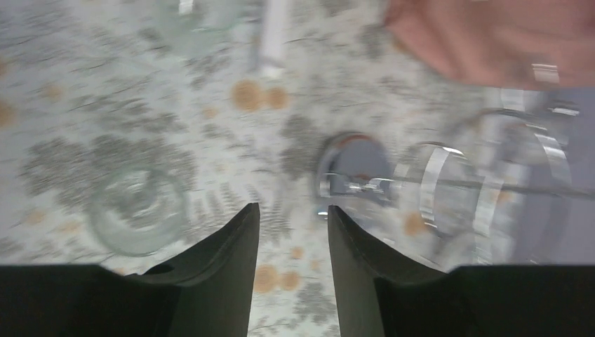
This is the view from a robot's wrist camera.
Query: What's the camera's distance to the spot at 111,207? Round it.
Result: Approx. 0.31 m
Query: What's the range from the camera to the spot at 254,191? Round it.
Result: Approx. 0.39 m
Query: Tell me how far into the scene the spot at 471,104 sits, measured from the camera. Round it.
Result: Approx. 0.61 m
